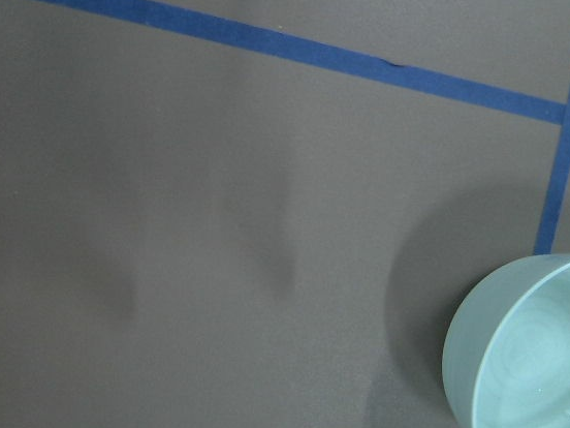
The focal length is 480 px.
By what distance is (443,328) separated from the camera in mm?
232

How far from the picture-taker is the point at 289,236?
8.36 inches

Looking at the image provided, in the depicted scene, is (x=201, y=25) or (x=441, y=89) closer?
(x=201, y=25)

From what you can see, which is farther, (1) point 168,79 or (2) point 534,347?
(2) point 534,347

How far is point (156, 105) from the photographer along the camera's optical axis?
0.195 metres

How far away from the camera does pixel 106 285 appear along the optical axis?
201mm

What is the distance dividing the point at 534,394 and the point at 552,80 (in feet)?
0.503

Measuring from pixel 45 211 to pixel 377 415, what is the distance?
0.176 meters

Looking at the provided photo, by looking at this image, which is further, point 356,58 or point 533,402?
point 533,402

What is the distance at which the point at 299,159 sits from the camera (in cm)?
20.9

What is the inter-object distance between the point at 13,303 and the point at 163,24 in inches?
5.06

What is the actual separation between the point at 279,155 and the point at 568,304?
6.32 inches

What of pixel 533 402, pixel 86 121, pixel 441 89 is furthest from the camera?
pixel 533 402

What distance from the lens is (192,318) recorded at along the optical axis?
209 millimetres

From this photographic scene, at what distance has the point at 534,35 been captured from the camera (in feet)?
0.722

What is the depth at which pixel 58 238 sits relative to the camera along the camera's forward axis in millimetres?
196

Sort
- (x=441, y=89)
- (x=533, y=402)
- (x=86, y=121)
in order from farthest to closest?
(x=533, y=402)
(x=441, y=89)
(x=86, y=121)

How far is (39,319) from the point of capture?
199 millimetres

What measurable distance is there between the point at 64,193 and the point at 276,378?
12.2 cm

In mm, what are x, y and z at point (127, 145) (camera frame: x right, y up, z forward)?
(-64, 28, 196)

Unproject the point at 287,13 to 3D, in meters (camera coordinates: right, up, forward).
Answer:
(0.001, 0.084, 0.200)

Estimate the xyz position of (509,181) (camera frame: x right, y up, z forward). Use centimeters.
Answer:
(10.7, 1.6, 22.8)

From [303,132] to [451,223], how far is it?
0.083 metres
